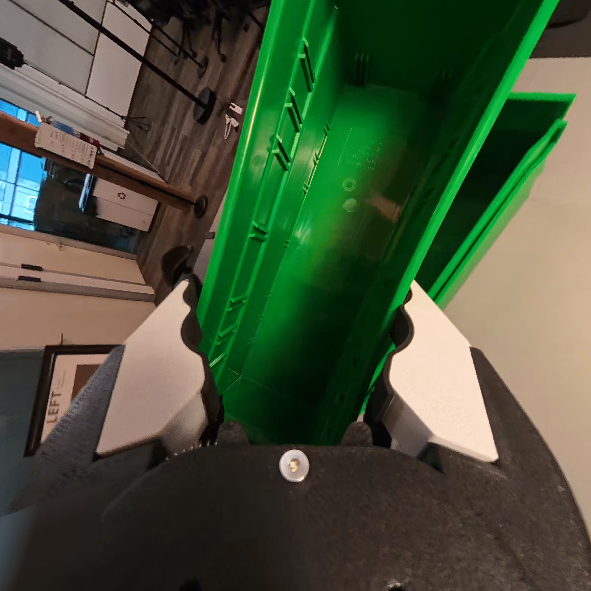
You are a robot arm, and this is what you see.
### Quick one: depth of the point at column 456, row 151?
about 0.11 m

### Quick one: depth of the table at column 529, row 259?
about 0.25 m

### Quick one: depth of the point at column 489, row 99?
about 0.10 m

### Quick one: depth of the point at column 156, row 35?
about 4.13 m

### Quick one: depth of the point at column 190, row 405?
about 0.07 m

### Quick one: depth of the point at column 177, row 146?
about 3.37 m

